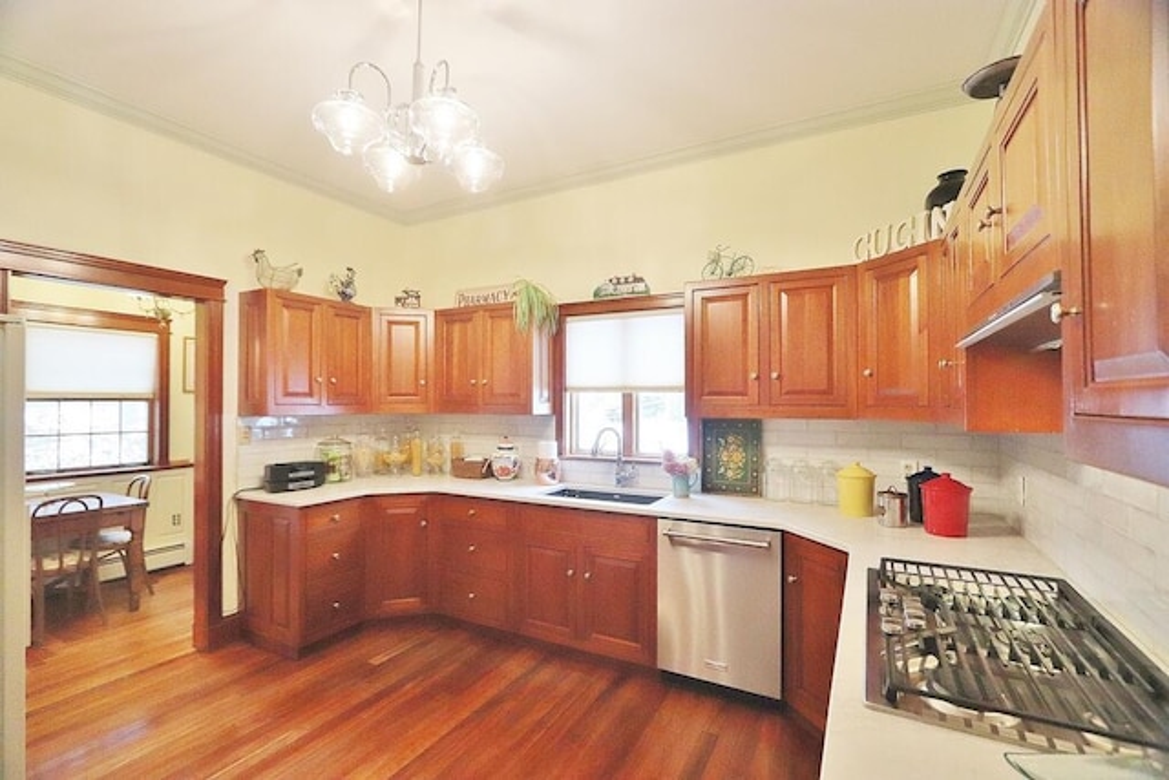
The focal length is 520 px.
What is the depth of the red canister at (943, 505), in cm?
221.1
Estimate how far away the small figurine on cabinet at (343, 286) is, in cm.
385.2
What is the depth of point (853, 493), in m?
2.58
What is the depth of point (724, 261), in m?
3.16
